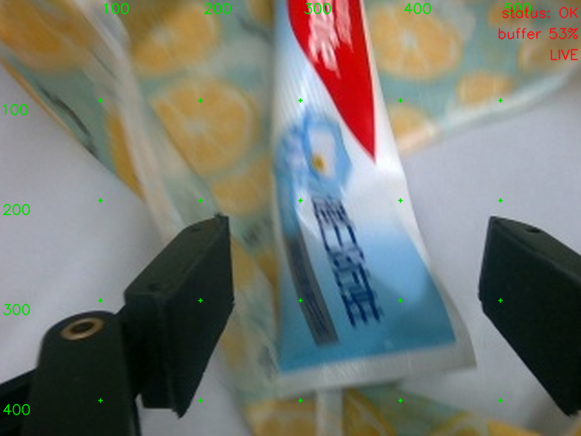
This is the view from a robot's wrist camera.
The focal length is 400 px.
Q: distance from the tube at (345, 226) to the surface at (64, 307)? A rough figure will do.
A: 4in.
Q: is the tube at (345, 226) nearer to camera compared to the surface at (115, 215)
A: Yes.
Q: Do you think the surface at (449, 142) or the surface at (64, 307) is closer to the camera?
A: The surface at (64, 307).
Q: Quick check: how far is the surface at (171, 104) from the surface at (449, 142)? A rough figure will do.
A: 5in.
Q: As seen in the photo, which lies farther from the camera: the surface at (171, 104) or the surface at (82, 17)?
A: The surface at (171, 104).
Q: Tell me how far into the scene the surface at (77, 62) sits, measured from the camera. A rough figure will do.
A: 5in.
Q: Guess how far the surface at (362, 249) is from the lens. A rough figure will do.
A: 5in.
